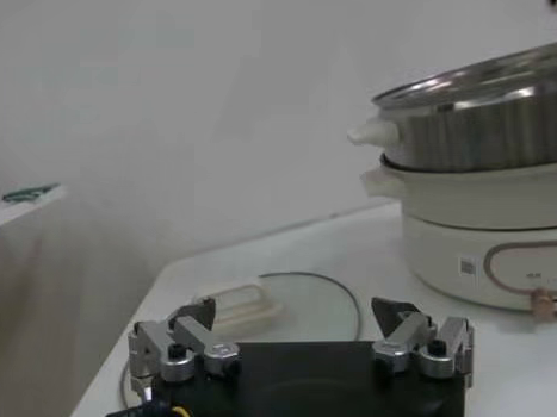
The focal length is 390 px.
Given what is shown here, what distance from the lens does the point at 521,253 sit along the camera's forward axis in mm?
335

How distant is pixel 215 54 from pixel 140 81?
144mm

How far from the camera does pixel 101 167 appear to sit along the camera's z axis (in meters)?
0.74

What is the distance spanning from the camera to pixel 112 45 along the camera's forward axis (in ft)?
2.24

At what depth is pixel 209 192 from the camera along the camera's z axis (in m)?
0.76

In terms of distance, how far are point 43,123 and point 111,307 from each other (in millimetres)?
391

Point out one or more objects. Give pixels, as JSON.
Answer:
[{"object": "cover", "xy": [289, 303]}]

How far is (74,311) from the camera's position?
2.698ft

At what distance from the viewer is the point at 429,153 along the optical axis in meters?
0.36

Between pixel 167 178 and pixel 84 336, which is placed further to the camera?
pixel 84 336

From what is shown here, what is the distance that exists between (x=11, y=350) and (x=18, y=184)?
1.258ft

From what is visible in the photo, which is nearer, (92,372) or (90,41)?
(90,41)

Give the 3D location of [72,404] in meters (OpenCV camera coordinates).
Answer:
(-0.474, 0.450, 0.881)

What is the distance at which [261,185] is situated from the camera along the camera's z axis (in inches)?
29.73

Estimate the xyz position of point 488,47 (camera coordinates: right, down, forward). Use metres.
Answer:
(0.366, -0.281, 0.685)

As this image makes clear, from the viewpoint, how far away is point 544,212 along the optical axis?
12.54 inches

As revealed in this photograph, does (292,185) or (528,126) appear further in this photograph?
(292,185)

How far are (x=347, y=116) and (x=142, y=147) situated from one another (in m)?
0.39
